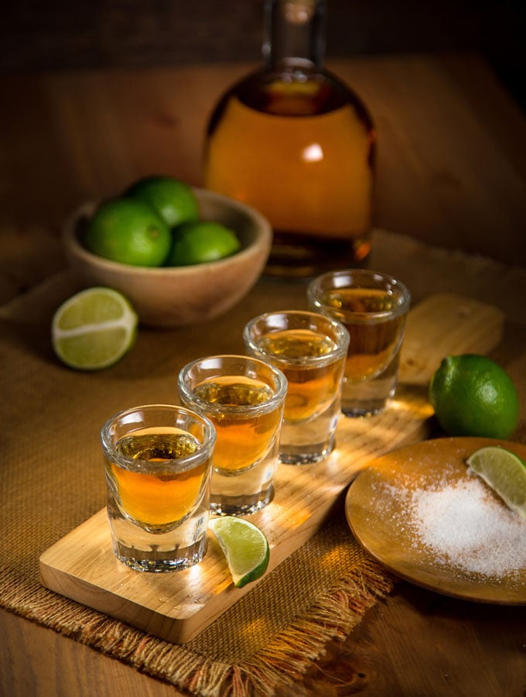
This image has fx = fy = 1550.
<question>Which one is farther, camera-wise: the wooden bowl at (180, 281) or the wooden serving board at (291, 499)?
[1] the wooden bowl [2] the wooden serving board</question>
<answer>[1] the wooden bowl</answer>
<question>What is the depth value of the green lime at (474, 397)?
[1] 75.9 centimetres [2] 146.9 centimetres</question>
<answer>[1] 75.9 centimetres</answer>
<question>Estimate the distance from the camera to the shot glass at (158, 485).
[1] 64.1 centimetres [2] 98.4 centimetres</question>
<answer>[1] 64.1 centimetres</answer>
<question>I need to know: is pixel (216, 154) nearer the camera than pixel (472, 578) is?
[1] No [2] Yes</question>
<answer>[1] No</answer>
